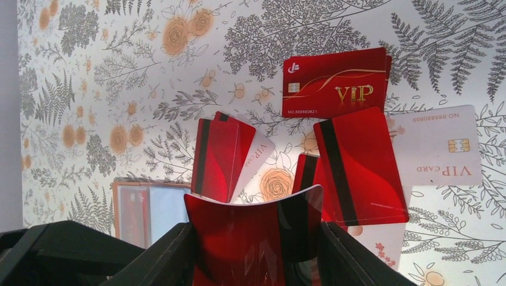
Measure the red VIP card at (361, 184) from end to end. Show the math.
Actual span ≈ 9.0 cm
Edge pixels: (345, 115), (371, 224)
Apparent span = √((371 - 345)² + (224 - 115)²) = 112 px
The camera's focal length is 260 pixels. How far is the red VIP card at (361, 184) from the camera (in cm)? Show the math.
Distance from the camera = focal length · actual span / apparent span = 260 · 9.0 / 112 = 20.9 cm
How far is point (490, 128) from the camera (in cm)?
16.7
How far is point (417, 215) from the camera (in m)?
0.188
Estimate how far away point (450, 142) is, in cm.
17.7
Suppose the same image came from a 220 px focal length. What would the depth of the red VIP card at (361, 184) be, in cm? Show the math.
Distance from the camera = focal length · actual span / apparent span = 220 · 9.0 / 112 = 17.7 cm
